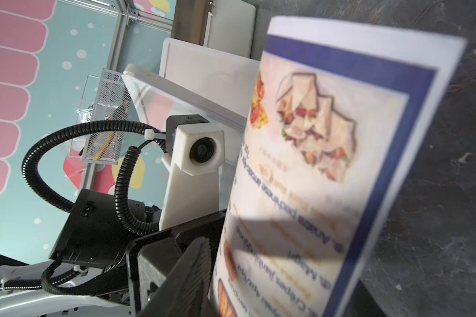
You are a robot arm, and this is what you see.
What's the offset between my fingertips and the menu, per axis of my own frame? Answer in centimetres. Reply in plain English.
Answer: 2.2 cm right, 7.2 cm up and 0.8 cm back from the fingertips.
